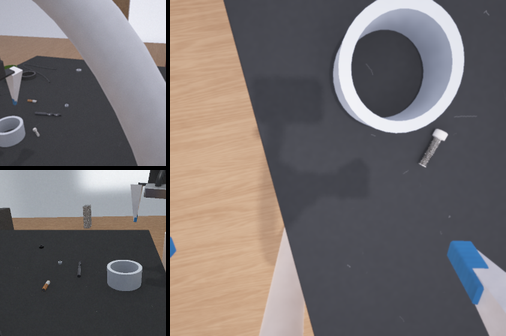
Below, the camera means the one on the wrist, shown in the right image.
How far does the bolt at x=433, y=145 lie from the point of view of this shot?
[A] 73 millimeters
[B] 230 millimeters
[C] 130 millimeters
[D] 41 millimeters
[B] 230 millimeters
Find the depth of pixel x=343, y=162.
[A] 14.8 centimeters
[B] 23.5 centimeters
[B] 23.5 centimeters
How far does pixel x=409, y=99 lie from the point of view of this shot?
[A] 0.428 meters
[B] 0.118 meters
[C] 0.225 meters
[C] 0.225 meters
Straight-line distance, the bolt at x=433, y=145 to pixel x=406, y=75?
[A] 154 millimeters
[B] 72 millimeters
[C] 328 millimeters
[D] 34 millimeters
[B] 72 millimeters
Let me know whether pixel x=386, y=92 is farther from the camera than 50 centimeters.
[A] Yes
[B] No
[B] No
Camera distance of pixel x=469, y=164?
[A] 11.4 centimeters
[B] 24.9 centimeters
[B] 24.9 centimeters
